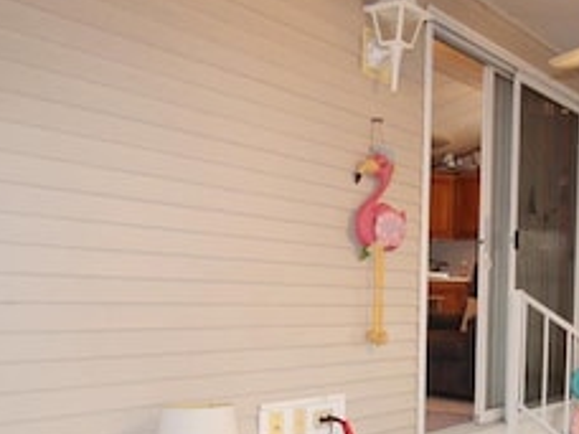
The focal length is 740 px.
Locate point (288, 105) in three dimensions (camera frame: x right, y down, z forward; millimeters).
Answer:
(18, -381, 2781)

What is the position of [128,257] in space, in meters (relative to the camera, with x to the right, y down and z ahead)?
(-0.44, 0.13, 2.27)

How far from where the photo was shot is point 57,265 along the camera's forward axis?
6.98 ft

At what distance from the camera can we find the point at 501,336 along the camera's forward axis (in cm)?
389

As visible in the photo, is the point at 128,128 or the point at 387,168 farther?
the point at 387,168

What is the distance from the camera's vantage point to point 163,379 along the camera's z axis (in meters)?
2.32

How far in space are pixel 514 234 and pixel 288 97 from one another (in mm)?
1834

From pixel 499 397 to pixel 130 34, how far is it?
2644 millimetres

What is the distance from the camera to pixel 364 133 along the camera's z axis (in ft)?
10.1

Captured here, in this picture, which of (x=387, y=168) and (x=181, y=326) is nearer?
(x=181, y=326)

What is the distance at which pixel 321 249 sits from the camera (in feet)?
9.40

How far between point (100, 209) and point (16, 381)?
1.69 ft

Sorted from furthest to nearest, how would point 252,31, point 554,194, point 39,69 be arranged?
point 554,194 > point 252,31 > point 39,69

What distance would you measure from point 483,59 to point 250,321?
2041 mm

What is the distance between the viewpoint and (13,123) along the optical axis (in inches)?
82.3

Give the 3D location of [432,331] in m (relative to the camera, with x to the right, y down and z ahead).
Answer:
(0.98, 0.78, 4.89)

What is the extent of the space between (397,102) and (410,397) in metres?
1.28

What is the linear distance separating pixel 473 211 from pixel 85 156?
3.64m

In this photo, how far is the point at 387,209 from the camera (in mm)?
3004

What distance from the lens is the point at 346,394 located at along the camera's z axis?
291 centimetres

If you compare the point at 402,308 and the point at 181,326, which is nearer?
the point at 181,326

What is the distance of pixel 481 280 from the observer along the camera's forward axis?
152 inches

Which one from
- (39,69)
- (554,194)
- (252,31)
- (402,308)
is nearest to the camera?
(39,69)
